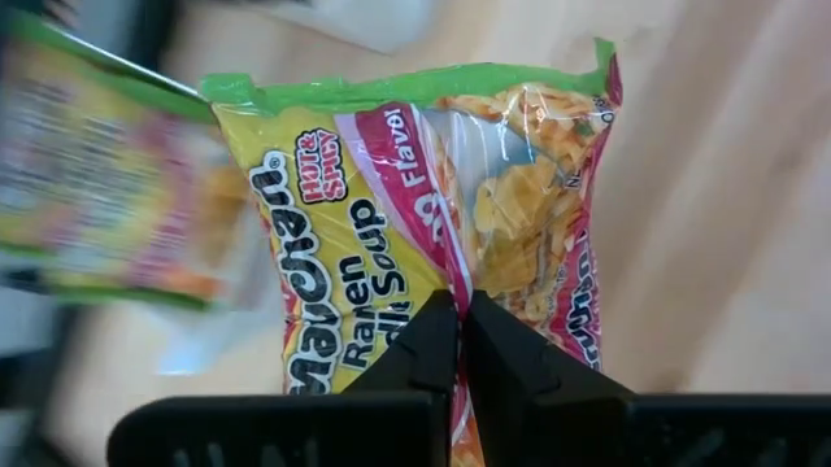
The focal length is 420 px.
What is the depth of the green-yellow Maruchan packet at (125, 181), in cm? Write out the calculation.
True span ≈ 13.3 cm
Opposite edges: (119, 297), (133, 66)
Span in the image = √((133 − 119)² + (297 − 66)²) = 231 px
Distance from the camera = focal length × true span ÷ span in the image = 420 × 13.3 ÷ 231 = 24.2 cm
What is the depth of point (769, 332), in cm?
20.1
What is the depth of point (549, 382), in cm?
6.1
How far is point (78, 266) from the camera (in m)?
0.234
